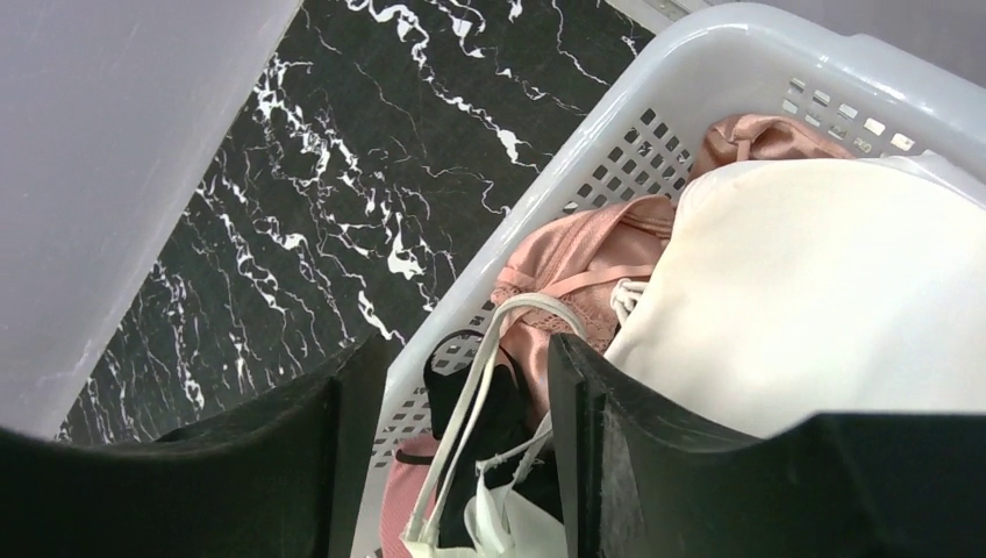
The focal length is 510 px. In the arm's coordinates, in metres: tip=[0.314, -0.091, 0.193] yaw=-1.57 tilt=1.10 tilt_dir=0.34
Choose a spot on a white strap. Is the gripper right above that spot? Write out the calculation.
White strap: at (538, 300)
Where the gripper would land: (638, 342)
Error right in the picture ≈ -0.013 m
Error up in the picture ≈ 0.019 m
Picture right, in the arm's axes = (cos(yaw), sin(yaw)) = (cos(-1.57), sin(-1.57)) = (0.001, -1.000)
Picture up, in the arm's axes = (-sin(yaw), cos(yaw)) = (1.000, 0.001)
Move = error right · picture right + error up · picture up = -0.013 · (0.001, -1.000) + 0.019 · (1.000, 0.001) = (0.019, 0.013) m
Target = tip + move = (0.314, -0.091) + (0.019, 0.013) = (0.333, -0.078) m
Distance to move = √(0.019² + 0.013²) = 0.023 m
Lined up (within 0.02 m)? 0.023 ≥ 0.02, so no
